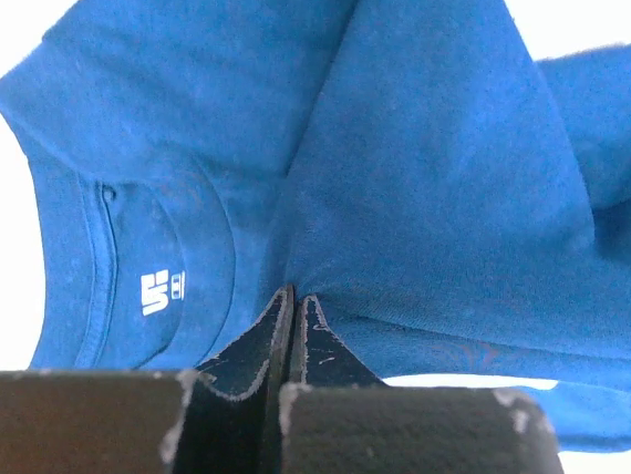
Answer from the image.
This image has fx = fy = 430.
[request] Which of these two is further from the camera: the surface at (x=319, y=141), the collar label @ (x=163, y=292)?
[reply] collar label @ (x=163, y=292)
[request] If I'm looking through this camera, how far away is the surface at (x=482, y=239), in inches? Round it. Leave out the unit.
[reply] 7
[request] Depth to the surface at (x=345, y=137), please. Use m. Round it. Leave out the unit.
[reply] 0.16
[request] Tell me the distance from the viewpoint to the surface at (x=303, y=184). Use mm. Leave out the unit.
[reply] 165
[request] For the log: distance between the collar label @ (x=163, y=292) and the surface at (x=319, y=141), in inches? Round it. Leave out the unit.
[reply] 4
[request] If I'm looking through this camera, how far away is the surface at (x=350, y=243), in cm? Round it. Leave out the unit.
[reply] 17
